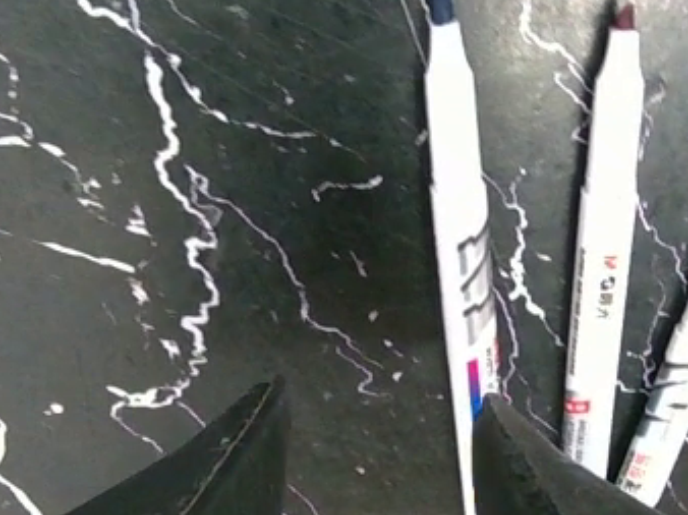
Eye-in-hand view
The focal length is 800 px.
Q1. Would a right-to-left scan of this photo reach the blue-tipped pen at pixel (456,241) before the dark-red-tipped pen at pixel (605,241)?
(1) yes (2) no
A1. (2)

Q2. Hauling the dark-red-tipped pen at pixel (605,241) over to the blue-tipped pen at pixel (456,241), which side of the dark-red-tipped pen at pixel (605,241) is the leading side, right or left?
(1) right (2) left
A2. (2)

